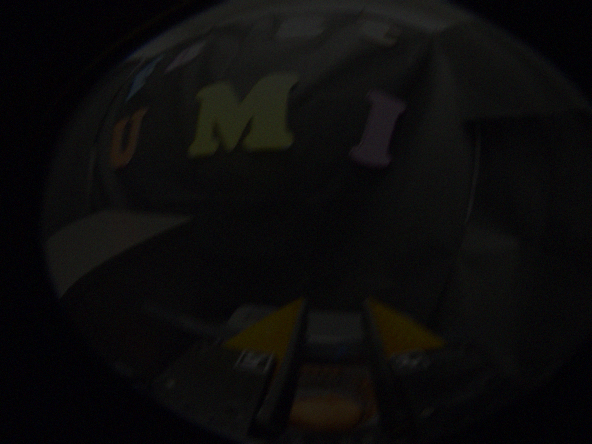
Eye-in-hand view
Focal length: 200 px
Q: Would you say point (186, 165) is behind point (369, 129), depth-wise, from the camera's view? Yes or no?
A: yes
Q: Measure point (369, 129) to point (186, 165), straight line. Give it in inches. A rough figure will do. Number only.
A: 21
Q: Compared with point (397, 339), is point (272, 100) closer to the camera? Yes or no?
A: no
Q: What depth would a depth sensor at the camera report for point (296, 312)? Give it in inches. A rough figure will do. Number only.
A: 5
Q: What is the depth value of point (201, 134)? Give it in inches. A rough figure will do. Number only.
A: 18
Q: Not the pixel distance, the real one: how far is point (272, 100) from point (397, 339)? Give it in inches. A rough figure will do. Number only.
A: 22
